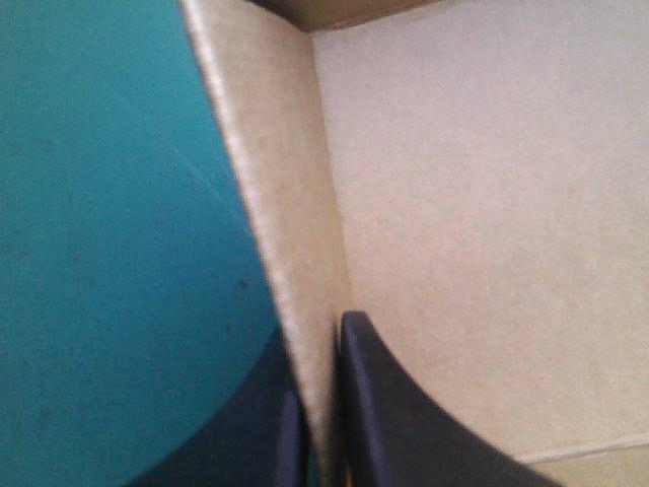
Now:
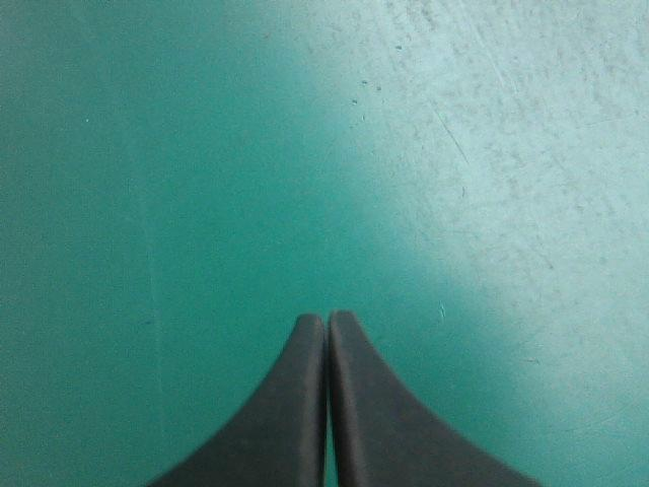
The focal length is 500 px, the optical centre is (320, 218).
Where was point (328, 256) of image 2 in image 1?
out of view
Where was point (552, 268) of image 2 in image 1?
out of view
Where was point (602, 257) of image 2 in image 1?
out of view
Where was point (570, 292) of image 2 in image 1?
out of view
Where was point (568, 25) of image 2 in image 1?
out of view
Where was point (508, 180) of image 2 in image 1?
out of view
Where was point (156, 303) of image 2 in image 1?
out of view
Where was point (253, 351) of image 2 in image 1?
out of view
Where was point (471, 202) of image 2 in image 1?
out of view
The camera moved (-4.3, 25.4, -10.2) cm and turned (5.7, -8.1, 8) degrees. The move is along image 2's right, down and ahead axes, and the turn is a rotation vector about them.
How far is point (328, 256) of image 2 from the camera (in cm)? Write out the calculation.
Same point in image 1: out of view, so can't triangulate
Estimated depth ≈ 30.8 cm
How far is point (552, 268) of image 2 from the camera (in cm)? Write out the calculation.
Same point in image 1: out of view, so can't triangulate
Estimated depth ≈ 27.2 cm
